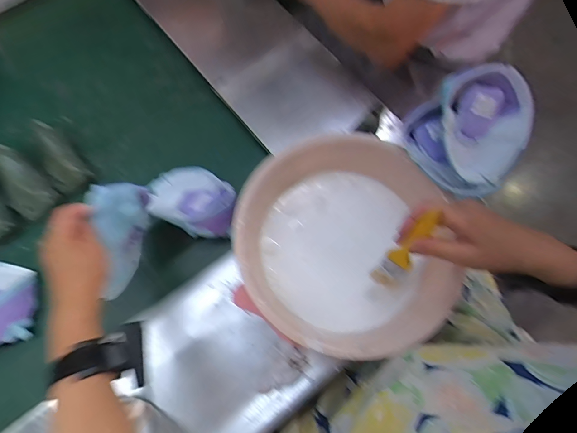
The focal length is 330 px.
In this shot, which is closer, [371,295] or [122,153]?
[371,295]

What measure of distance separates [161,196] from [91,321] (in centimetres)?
29.8

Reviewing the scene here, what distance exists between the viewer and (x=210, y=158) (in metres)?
0.711

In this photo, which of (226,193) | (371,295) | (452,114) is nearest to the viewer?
(452,114)

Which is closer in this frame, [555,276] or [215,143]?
[555,276]

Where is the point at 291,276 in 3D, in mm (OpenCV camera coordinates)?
(5, 94, 515)

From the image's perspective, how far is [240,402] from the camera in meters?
0.498

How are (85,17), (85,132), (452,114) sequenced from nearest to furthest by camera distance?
(452,114), (85,132), (85,17)

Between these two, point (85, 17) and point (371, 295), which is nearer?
point (371, 295)

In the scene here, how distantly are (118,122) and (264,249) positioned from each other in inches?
17.70

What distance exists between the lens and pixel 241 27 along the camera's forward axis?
903 mm

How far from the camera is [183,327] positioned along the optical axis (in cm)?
53.3

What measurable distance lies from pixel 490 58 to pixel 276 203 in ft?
2.148

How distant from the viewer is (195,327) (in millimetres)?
530

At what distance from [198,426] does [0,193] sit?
54.3cm

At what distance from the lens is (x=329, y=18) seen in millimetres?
660

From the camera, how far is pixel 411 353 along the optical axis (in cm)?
37.1

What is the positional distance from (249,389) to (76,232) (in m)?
0.330

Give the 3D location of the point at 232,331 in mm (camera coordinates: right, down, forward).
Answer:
(-89, 183, 528)

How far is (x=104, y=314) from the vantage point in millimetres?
549

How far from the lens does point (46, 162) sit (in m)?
0.621

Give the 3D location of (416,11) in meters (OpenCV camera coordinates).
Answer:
(0.233, -0.373, 0.604)

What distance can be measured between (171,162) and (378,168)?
426 millimetres
